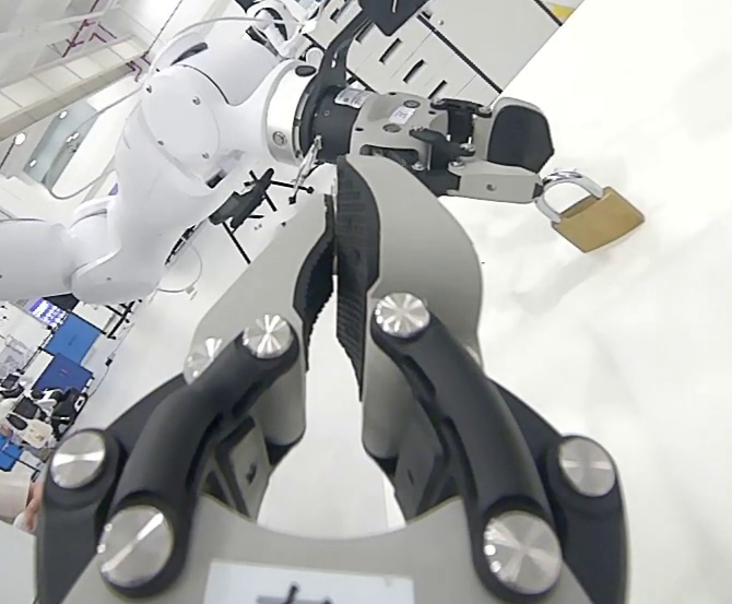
Depth of the padlock at (598,221) from the viewer? ~33.4 cm
Which is farther out, the spot at pixel (258,475) or the spot at pixel (672,379)? the spot at pixel (672,379)
If I'm looking through this camera, how far away is the spot at pixel (491,369)? ~37.6 cm
Of the spot at pixel (618,351) and the spot at pixel (545,68), is the latter farther from the camera? yes
Please report the distance between the lens and the spot at pixel (127,246). ~48.3 cm
How far are the padlock at (598,221) and the spot at pixel (672,379) from each other? ~10.8 cm
What is the distance between the camera and the spot at pixel (267,271)? ~10.4 cm
What is the distance between the spot at pixel (258,475) and the spot at pixel (545,68), measured point to point? ~55.7 cm
